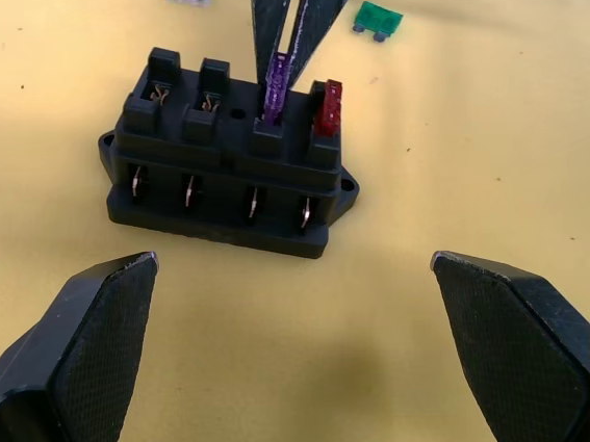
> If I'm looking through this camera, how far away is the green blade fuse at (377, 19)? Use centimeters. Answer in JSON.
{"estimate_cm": 18.6}
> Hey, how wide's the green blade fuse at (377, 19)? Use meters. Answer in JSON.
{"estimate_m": 0.012}
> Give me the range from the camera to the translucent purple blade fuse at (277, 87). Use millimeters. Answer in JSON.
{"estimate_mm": 115}
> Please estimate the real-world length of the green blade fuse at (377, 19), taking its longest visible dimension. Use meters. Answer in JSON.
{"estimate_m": 0.019}
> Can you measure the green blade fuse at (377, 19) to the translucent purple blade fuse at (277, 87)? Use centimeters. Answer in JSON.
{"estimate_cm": 10.3}
